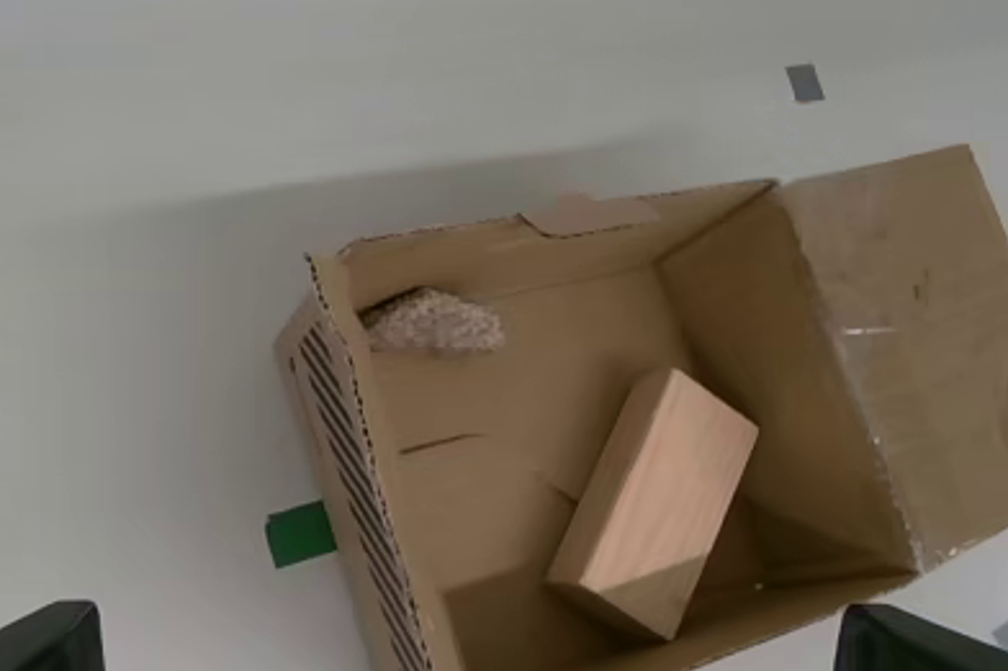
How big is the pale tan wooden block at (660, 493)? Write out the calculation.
Physical size: about 12.8 cm
Edge pixels: (604, 617), (707, 393)
Apparent size = sqrt((707 - 604)^2 + (617 - 393)^2) = 247 px
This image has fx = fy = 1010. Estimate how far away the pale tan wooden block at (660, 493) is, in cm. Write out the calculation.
Depth = focal length * physical size / apparent size = 1010 * 12.8 / 247 = 52.3 cm
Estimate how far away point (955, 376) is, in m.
0.45
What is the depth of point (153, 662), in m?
0.45
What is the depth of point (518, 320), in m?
0.54
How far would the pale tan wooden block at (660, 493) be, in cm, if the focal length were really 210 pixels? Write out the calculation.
Depth = focal length * physical size / apparent size = 210 * 12.8 / 247 = 10.9 cm
